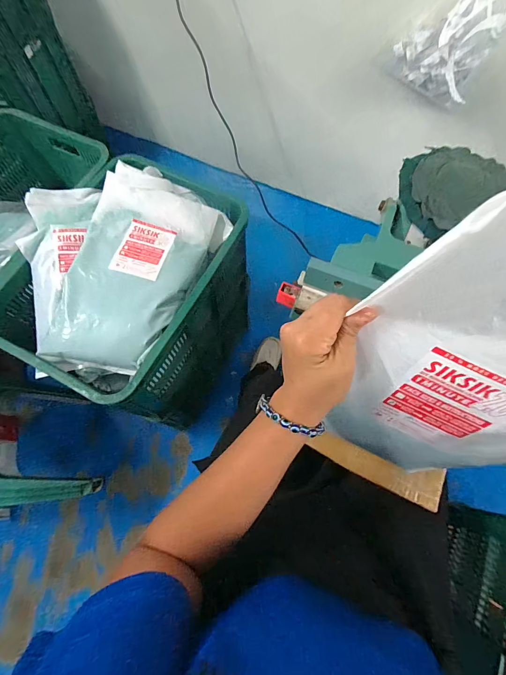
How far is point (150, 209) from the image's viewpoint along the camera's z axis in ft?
2.18

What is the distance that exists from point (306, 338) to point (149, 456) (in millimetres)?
981

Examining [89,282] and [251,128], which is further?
[251,128]

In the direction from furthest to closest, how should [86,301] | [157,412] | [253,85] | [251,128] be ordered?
[251,128] > [253,85] > [157,412] > [86,301]

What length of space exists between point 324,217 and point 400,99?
465mm

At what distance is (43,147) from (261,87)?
27.27 inches

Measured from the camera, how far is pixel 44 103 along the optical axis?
1.02 m

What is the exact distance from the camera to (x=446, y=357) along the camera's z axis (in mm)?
246

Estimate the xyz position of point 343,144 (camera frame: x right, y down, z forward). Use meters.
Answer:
(0.318, -0.677, 1.097)

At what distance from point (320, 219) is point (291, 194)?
166 mm

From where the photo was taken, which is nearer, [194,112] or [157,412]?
[157,412]

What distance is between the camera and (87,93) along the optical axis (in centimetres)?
123.3

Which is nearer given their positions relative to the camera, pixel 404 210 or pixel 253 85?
pixel 404 210

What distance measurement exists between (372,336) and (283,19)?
1054 mm

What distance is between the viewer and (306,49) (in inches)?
35.35

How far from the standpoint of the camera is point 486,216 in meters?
0.13

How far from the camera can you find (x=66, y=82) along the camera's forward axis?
1122 mm

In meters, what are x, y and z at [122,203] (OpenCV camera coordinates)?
(-0.272, -0.280, 0.653)

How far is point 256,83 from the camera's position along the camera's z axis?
1012 mm

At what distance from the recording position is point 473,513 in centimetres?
64.4

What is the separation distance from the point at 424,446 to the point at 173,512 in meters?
0.27

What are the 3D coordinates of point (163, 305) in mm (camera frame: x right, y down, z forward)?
(-169, -59, 588)

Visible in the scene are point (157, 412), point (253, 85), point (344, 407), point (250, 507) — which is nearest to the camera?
point (250, 507)
